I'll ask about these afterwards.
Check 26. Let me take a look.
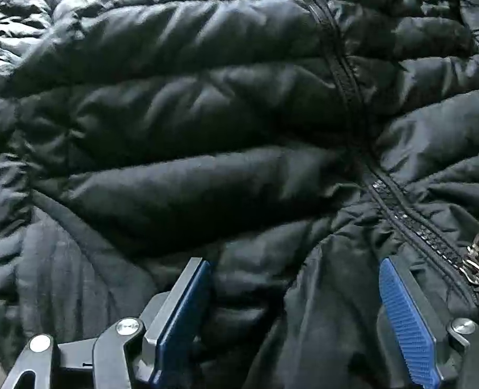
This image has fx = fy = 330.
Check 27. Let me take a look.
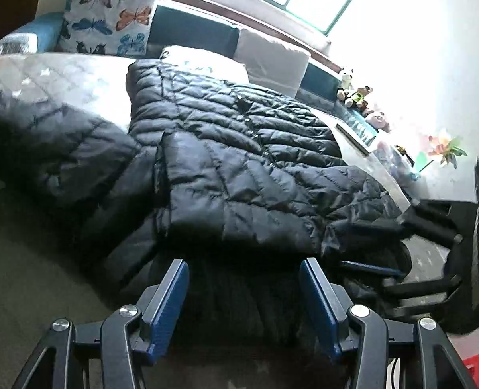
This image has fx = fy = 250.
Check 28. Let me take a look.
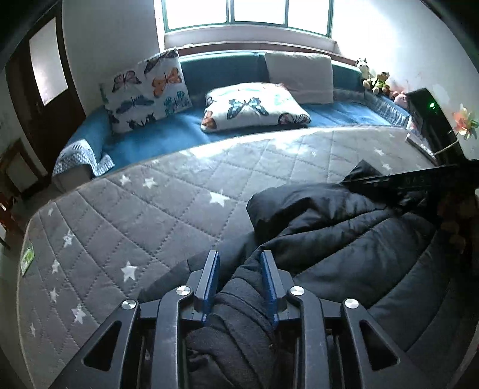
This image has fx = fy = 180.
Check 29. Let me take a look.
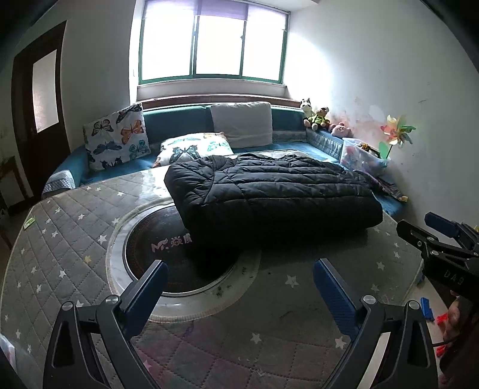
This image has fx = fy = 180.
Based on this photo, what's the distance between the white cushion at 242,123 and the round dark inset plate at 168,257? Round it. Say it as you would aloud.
fifty-eight inches

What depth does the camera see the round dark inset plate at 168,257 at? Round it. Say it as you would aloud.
thirteen inches

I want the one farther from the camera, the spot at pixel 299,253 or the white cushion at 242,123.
the white cushion at 242,123

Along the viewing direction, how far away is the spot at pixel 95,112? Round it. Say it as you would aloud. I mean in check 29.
forty-three inches

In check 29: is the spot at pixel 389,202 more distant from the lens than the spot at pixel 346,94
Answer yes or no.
no

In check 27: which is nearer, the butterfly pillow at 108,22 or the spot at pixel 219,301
the spot at pixel 219,301

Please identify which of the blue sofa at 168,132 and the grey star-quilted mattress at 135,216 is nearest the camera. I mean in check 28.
the grey star-quilted mattress

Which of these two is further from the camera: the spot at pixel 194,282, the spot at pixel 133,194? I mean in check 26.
the spot at pixel 133,194

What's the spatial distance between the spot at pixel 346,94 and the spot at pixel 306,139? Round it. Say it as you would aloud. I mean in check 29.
thirty inches

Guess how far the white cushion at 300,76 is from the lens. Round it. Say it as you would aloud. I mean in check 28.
forty-three inches

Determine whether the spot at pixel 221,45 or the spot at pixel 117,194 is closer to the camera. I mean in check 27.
the spot at pixel 117,194

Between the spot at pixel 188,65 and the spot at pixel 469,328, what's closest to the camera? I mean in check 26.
the spot at pixel 469,328

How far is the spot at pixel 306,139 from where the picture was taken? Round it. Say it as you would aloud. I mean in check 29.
seventy-six inches

